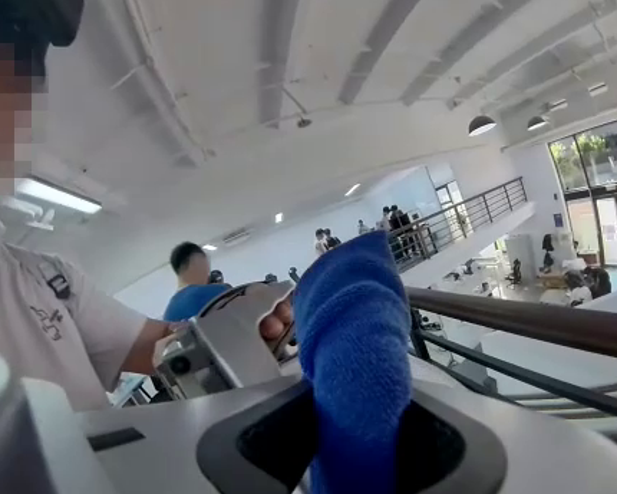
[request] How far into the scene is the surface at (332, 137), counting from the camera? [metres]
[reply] 4.022
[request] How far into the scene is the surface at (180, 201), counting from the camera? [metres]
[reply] 3.617
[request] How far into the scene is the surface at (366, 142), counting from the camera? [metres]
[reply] 4.135
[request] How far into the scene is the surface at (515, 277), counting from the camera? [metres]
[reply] 5.375
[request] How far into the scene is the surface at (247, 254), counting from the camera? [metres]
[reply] 7.581
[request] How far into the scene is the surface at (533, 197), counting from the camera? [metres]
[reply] 4.550
